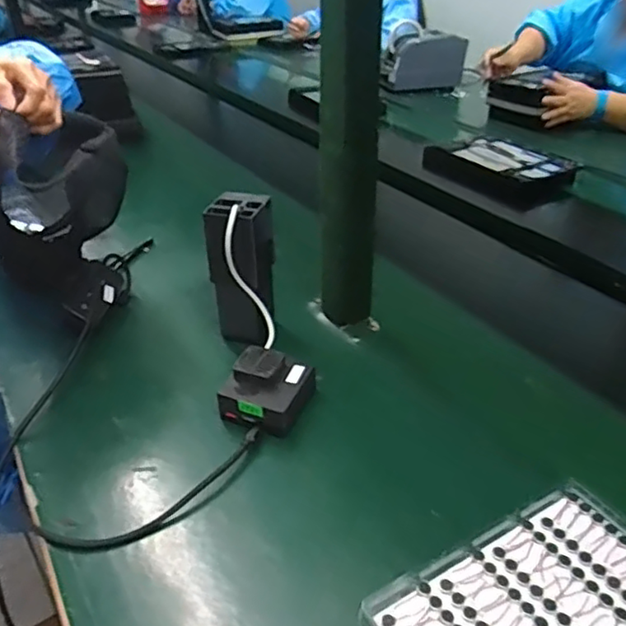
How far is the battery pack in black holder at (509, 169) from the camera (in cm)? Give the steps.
Edge pixels: (424, 147), (564, 190)
Real span ≈ 27.1 cm
Apparent span = sqrt((564 - 424)^2 + (190 - 147)^2) = 146 px
Focal length ≈ 620 px
Depth = focal length * real span / apparent span = 620 * 27.1 / 146 = 115.1 cm
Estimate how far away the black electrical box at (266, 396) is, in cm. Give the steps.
Edge pixels: (234, 363), (309, 400)
Real span ≈ 8.0 cm
Apparent span = sqrt((309 - 234)^2 + (400 - 363)^2) = 84 px
Depth = focal length * real span / apparent span = 620 * 8.0 / 84 = 59.0 cm
